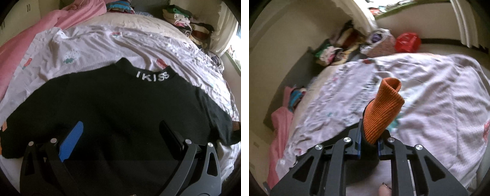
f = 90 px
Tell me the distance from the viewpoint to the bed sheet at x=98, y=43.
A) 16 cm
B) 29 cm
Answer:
B
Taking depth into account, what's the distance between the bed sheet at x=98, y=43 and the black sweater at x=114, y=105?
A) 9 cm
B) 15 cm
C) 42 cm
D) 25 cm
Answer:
D
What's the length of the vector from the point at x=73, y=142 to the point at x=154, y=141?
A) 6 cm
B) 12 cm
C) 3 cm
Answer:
B
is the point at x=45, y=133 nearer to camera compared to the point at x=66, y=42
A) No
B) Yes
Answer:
B
